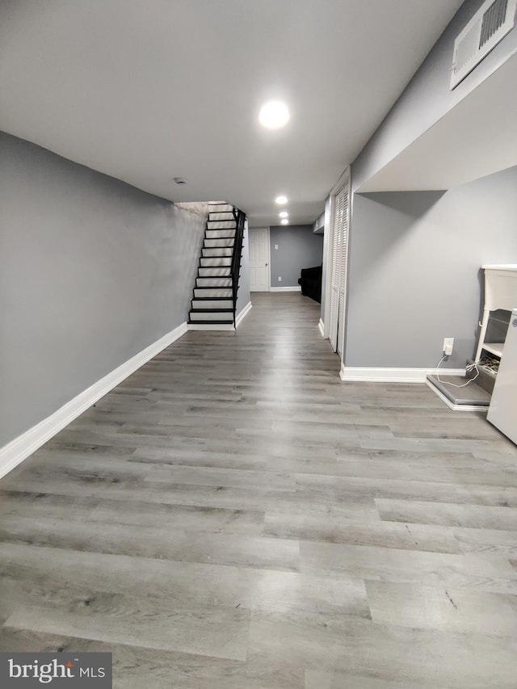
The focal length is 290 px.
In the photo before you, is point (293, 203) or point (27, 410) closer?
point (27, 410)

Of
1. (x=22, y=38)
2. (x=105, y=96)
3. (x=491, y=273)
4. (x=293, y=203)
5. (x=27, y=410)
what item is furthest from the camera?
(x=293, y=203)

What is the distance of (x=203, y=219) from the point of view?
238 inches

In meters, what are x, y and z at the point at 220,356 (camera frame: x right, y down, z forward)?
(-0.52, 0.17, 3.96)

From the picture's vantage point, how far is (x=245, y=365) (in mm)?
3643

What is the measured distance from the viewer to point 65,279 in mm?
2381

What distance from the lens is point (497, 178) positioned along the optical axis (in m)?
2.59

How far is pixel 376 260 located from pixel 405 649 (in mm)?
2728

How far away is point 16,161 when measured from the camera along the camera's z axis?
1914 millimetres

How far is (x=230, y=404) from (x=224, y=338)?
2.23 m

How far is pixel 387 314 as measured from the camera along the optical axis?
117 inches

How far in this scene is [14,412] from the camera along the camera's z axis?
198 cm

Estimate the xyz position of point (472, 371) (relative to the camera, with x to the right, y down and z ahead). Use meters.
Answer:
(2.19, 0.28, 2.95)

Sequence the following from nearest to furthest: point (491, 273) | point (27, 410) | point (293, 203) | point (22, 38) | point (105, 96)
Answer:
point (22, 38), point (105, 96), point (27, 410), point (491, 273), point (293, 203)

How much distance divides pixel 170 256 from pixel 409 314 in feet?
11.3

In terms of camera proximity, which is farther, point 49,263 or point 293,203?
point 293,203

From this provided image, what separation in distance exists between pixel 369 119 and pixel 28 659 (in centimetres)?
301

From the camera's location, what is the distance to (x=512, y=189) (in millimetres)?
2584

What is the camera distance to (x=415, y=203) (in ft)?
8.79

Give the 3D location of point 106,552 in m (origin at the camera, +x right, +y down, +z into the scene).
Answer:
(-0.73, 0.99, 1.38)

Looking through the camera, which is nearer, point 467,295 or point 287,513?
point 287,513

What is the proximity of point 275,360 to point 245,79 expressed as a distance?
2850mm

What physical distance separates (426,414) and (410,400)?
0.26 m
